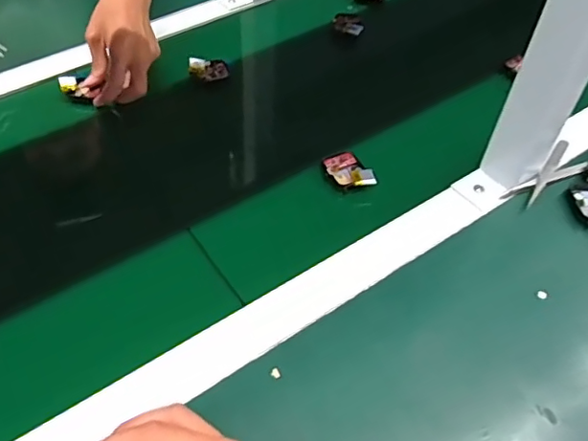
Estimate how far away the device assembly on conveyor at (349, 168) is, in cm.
55.7
